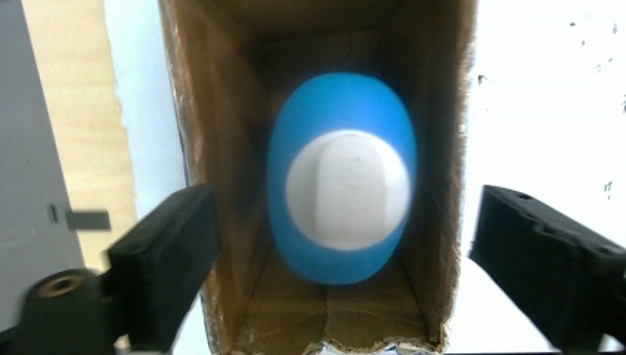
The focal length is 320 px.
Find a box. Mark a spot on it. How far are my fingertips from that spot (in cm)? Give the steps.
Where the fingertips would meet: at (340, 199), depth ≈ 11.4 cm
Box: at (248, 48), depth ≈ 20.0 cm
Forward = object depth - fingertip depth = 20.0 - 11.4 = 8.6 cm
Right of the fingertips ≈ -5.0 cm
Down from the fingertips ≈ -8.9 cm
Distance = √(forward² + right² + down²) = √(8.6² + (-5.0)² + (-8.9)²) = 13.3 cm
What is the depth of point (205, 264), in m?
0.086
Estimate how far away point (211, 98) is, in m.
0.133
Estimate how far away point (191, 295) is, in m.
0.078
